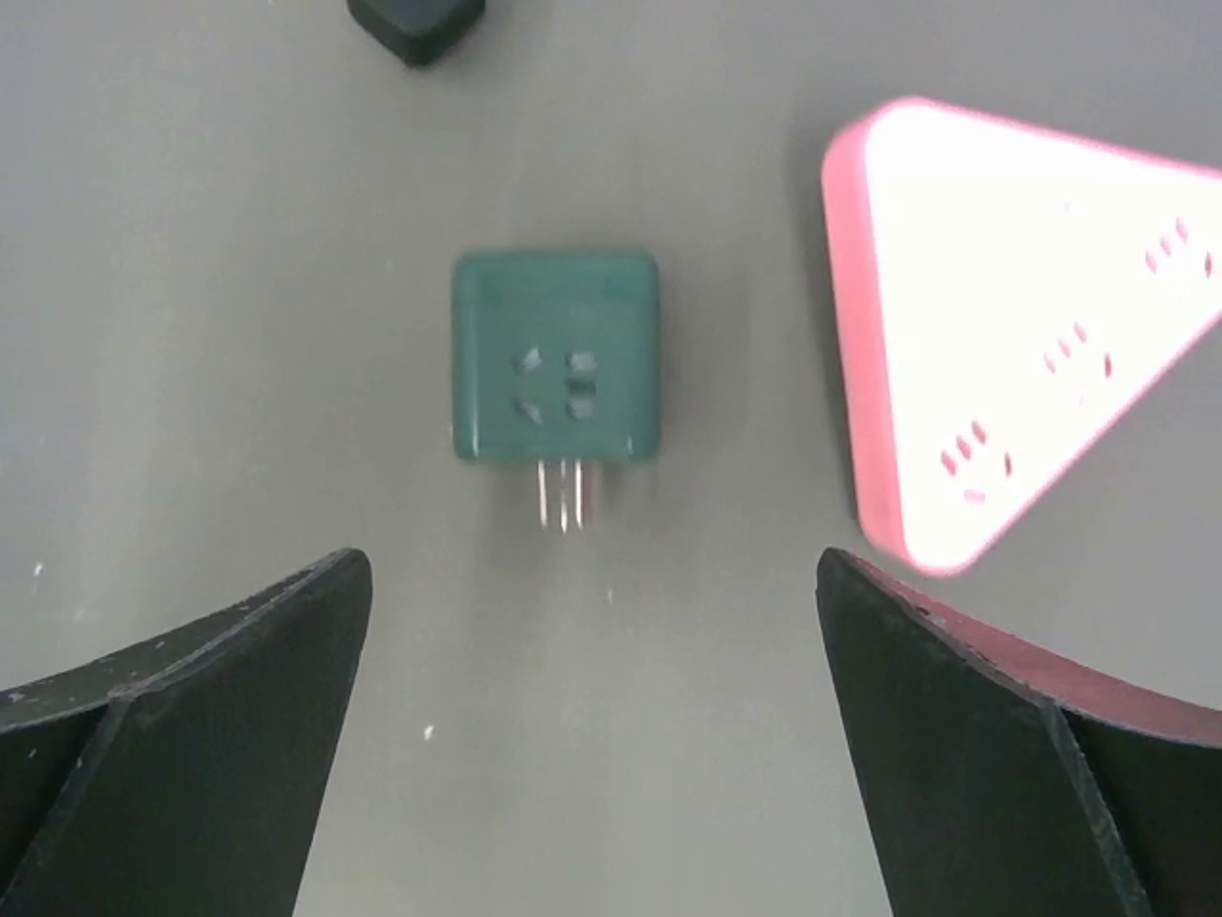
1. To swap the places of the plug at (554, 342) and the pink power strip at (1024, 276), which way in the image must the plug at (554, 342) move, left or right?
Right.
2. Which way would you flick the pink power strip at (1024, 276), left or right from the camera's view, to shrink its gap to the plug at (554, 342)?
Left.
